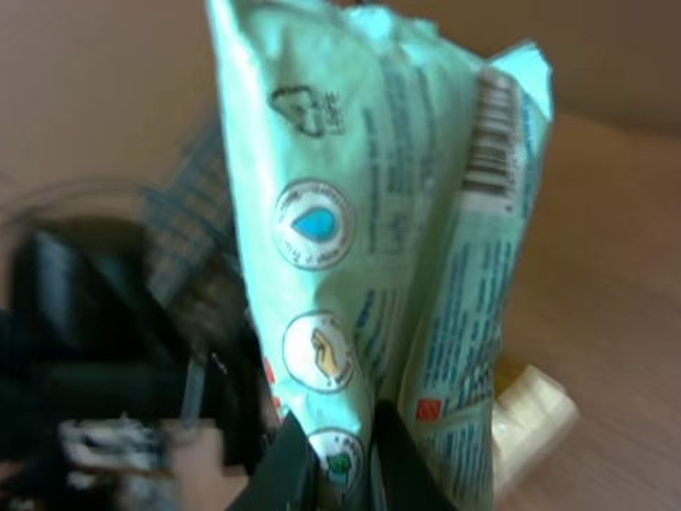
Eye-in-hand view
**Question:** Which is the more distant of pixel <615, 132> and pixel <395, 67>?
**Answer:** pixel <615, 132>

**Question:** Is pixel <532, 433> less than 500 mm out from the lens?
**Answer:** yes

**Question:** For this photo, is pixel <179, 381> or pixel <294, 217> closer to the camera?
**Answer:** pixel <294, 217>

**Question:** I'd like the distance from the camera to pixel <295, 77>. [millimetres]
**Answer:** 76 mm

